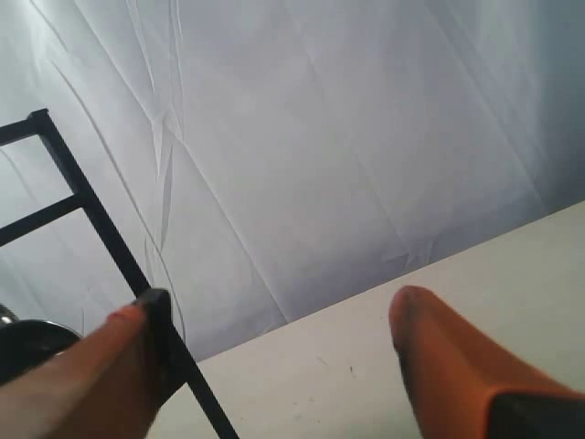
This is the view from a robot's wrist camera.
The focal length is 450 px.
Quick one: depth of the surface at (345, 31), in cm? 65.9 cm.
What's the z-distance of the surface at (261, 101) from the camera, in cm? 69.6 cm.
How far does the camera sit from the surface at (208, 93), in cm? 69.8 cm.
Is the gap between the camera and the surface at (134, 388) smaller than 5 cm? Nope.
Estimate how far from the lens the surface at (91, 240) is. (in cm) 75.4 cm.
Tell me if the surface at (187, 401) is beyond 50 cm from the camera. Yep.
